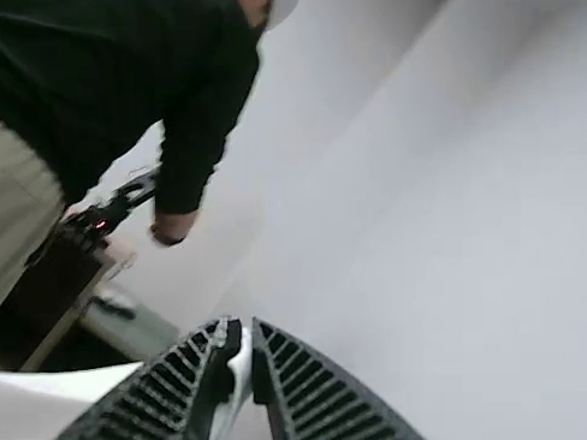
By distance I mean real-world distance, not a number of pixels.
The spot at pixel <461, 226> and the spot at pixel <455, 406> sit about 0.55 metres from each other.
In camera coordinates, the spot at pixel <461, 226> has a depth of 1.33 metres.
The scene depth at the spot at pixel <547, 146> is 1.29 metres.
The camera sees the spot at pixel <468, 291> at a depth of 1.10 metres.
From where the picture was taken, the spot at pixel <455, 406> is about 0.89 metres away.
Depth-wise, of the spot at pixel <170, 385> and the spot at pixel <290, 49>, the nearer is the spot at pixel <170, 385>.
